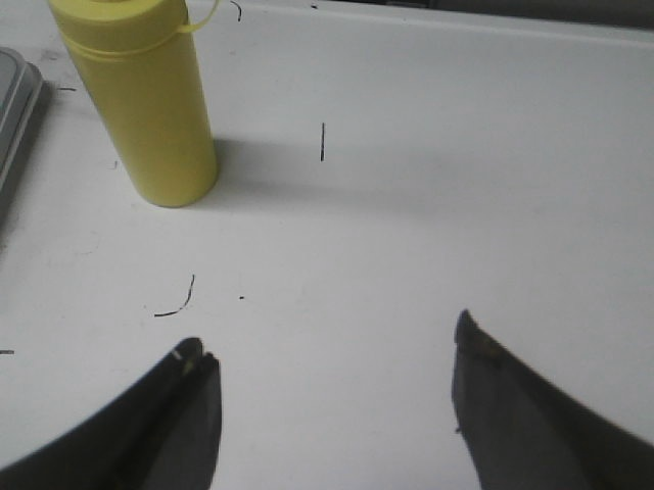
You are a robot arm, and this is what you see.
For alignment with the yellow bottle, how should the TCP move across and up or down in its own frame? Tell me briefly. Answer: Just 94 mm left and 69 mm up.
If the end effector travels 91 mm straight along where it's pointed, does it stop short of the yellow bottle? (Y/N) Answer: Y.
